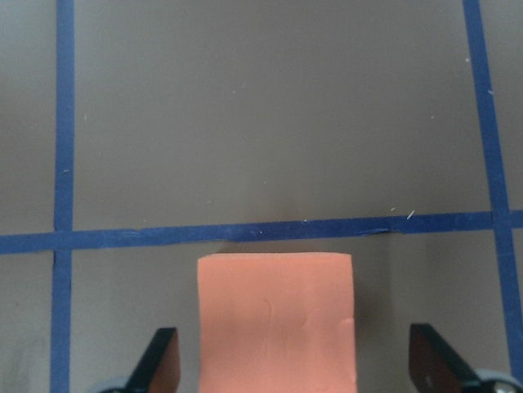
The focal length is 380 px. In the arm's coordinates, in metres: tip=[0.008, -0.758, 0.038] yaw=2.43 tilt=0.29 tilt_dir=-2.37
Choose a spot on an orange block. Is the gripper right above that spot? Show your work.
Orange block: at (276, 311)
Where the gripper would land: (291, 334)
Offset right in the image: about -0.008 m
Offset up in the image: about 0.012 m
Image right, in the arm's axes = (cos(yaw), sin(yaw)) = (cos(2.43), sin(2.43)) = (-0.757, 0.653)
Image up, in the arm's axes = (-sin(yaw), cos(yaw)) = (-0.653, -0.757)
Move = offset right * image right + offset up * image up = -0.008 * (-0.757, 0.653) + 0.012 * (-0.653, -0.757) = (-0.002, -0.014) m
New position = tip + move = (0.008, -0.758) + (-0.002, -0.014) = (0.006, -0.772) m
Distance to move = sqrt((-0.002)^2 + (-0.014)^2) = 0.014 m
Lined up (within 0.02 m)? 0.014 < 0.02, so yes
